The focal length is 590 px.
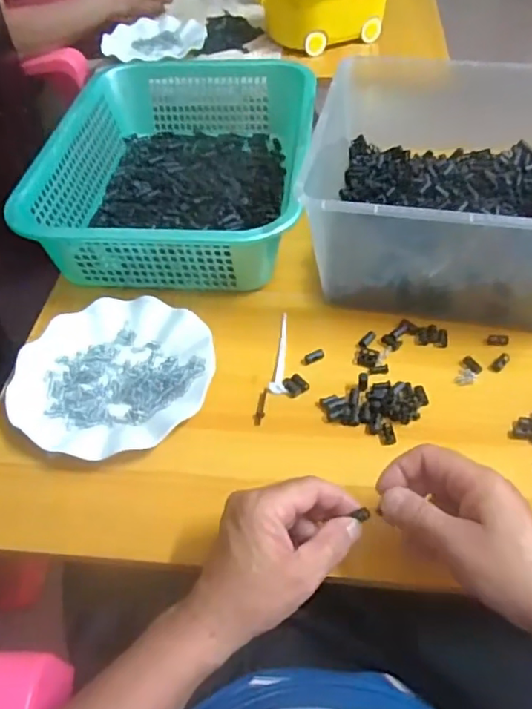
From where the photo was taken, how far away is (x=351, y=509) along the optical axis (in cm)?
40.9

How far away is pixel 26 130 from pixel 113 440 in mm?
771

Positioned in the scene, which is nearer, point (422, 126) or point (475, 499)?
point (475, 499)

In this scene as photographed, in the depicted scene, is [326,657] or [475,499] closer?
[475,499]

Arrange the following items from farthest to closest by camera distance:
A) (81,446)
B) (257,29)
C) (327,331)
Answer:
(257,29) → (327,331) → (81,446)

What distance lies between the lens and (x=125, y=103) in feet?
2.647

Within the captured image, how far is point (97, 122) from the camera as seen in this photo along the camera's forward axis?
76.0 centimetres

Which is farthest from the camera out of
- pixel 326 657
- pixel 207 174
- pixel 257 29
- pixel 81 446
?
pixel 257 29

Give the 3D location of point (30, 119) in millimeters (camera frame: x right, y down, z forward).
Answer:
(-424, -422, 1043)

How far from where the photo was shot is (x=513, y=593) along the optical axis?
1.101 ft

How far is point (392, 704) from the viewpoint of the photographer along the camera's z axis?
38.9 centimetres

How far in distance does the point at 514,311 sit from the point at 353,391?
17.9cm

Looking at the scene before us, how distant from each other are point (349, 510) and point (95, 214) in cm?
50.4

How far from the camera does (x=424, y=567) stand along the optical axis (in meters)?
0.440

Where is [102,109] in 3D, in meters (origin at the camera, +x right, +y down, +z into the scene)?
(-0.218, -0.327, 0.775)

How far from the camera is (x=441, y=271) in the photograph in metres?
0.554

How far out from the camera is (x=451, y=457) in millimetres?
391

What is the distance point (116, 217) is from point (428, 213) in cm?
39.8

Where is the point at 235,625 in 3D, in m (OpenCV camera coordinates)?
(-0.019, 0.165, 0.359)

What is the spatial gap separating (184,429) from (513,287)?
0.336 m

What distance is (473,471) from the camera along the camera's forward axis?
0.379 metres

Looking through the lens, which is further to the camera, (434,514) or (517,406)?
(517,406)

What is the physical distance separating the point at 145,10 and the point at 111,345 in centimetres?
85.2
